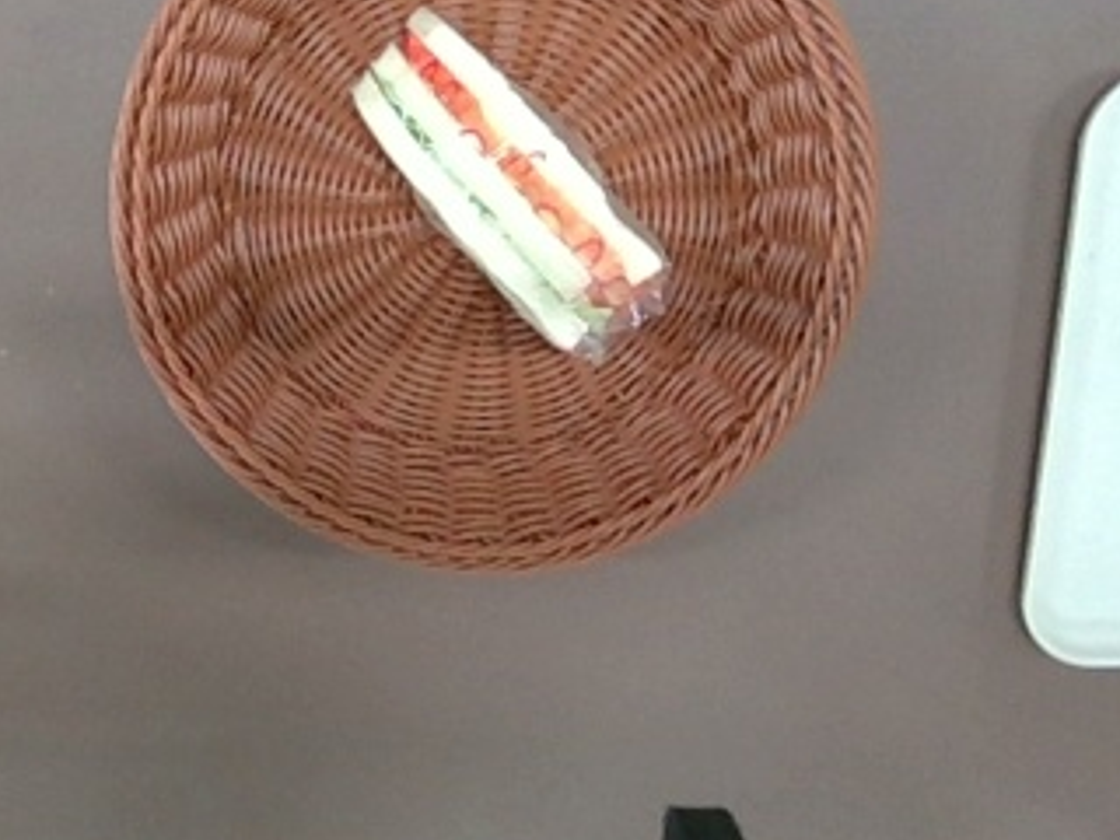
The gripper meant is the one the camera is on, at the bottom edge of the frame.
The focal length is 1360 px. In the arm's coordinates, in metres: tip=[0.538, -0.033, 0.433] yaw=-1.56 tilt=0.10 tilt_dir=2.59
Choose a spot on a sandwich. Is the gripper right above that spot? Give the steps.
Sandwich: pixel (509, 187)
Where the gripper would land: (389, 272)
Offset right in the image ≈ 0.044 m
Offset up in the image ≈ 0.044 m
Image right, in the arm's axes = (cos(yaw), sin(yaw)) = (cos(-1.56), sin(-1.56)) = (0.011, -1.000)
Image up, in the arm's axes = (-sin(yaw), cos(yaw)) = (1.000, 0.011)
Move = offset right × image right + offset up × image up = 0.044 × (0.011, -1.000) + 0.044 × (1.000, 0.011) = (0.044, -0.044) m
New position = tip + move = (0.538, -0.033) + (0.044, -0.044) = (0.582, -0.077) m
Distance to move = √(0.044² + (-0.044)²) = 0.062 m
Lined up (within 0.02 m)? 0.062 ≥ 0.02, so no
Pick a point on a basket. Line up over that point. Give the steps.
Basket: pixel (295, 341)
Where the gripper would land: (389, 272)
Offset right in the image ≈ -0.041 m
Offset up in the image ≈ -0.031 m
Image right, in the arm's axes = (cos(yaw), sin(yaw)) = (cos(-1.56), sin(-1.56)) = (0.011, -1.000)
Image up, in the arm's axes = (-sin(yaw), cos(yaw)) = (1.000, 0.011)
Move = offset right × image right + offset up × image up = -0.041 × (0.011, -1.000) + (-0.031) × (1.000, 0.011) = (-0.031, 0.041) m
New position = tip + move = (0.538, -0.033) + (-0.031, 0.041) = (0.507, 0.008) m
Distance to move = √((-0.031)² + 0.041²) = 0.051 m
Lined up before moving (within 0.02 m)? 0.051 ≥ 0.02, so no
